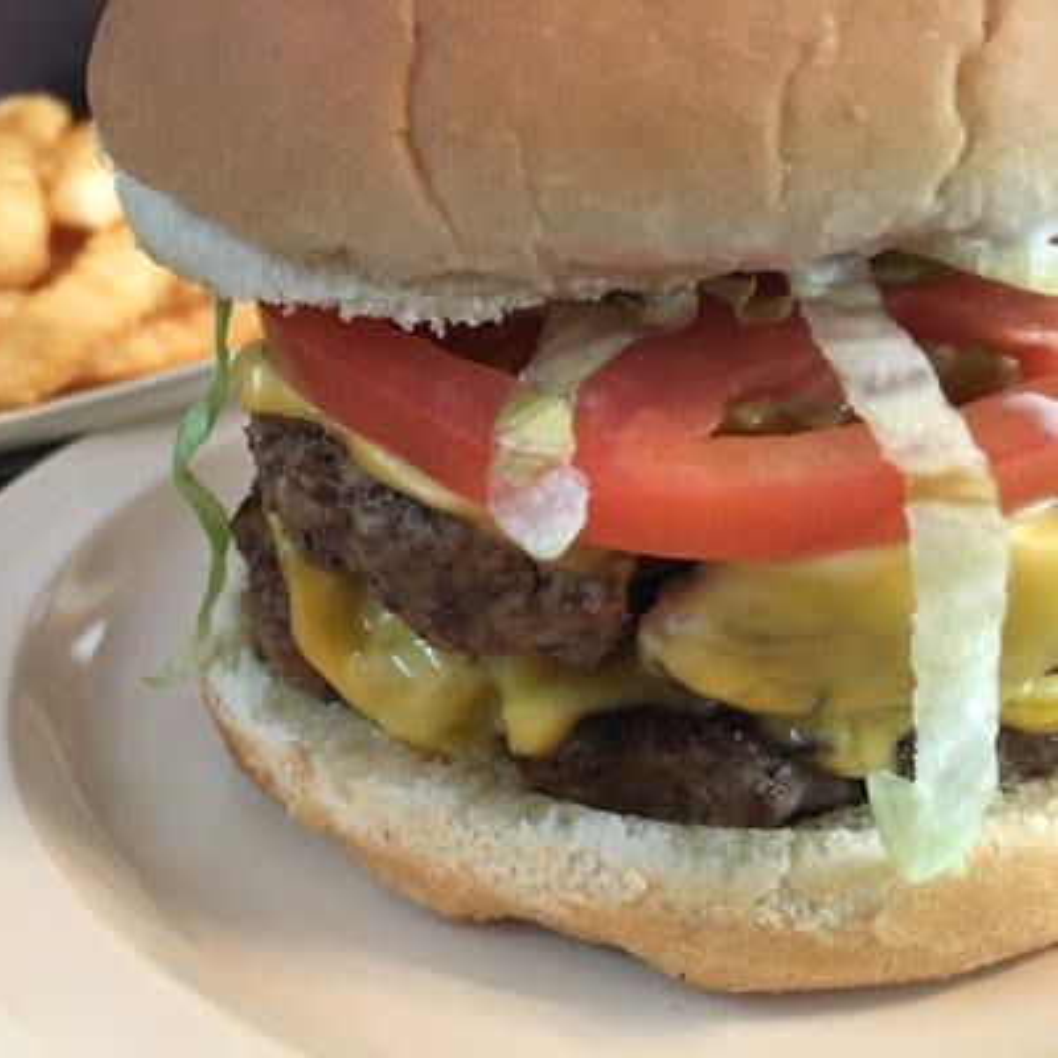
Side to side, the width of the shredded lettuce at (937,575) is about 9 mm.
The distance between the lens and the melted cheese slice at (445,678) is 299 mm.
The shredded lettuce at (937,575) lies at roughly 264 mm from the camera.
